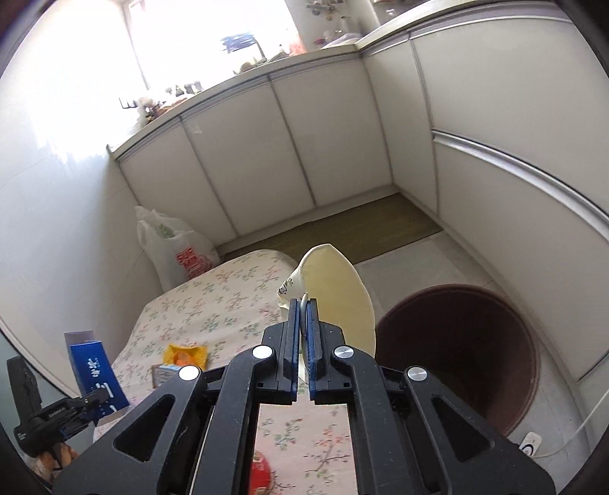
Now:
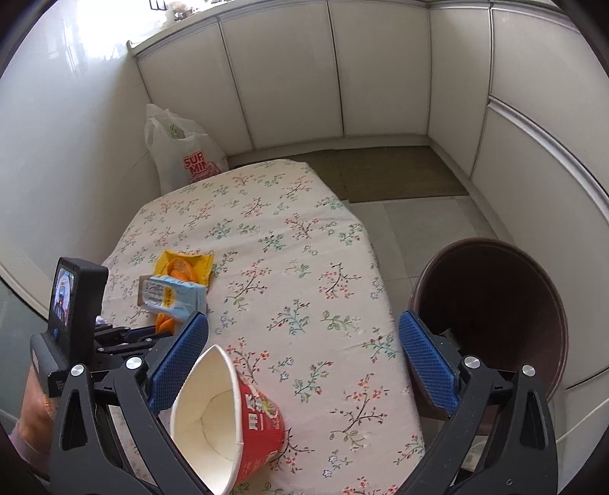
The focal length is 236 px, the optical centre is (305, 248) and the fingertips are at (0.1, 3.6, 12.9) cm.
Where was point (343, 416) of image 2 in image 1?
[314, 459]
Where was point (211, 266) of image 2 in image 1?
[206, 355]
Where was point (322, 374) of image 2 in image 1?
[295, 429]
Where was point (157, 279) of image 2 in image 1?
[165, 367]
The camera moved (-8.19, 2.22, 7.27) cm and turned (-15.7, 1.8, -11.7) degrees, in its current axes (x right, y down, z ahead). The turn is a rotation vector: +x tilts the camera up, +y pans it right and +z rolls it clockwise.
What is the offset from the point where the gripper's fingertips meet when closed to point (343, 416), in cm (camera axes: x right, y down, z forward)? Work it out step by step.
Match in image 1: (314, 459)
Lens distortion: too large to triangulate
Depth ≈ 19.3 cm
Right of the camera ≈ 3.9 cm
Down from the camera ≈ 17.2 cm
From the fingertips = (right, down, depth) - fingertips = (3.9, 17.2, 19.3) - (0.1, 3.6, 12.9) = (3.8, 13.6, 6.4) cm
Is that point where the fingertips would close? no
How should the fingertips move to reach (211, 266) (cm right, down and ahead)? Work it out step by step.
Match in image 1: (206, 355)
Lens distortion: too large to triangulate
Depth ≈ 33.2 cm
Right of the camera ≈ -14.0 cm
Down from the camera ≈ 2.7 cm
From the fingertips = (right, down, depth) - fingertips = (-14.0, 2.7, 33.2) - (0.1, 3.6, 12.9) = (-14.1, -0.9, 20.3) cm
Is that point where the fingertips would close? no
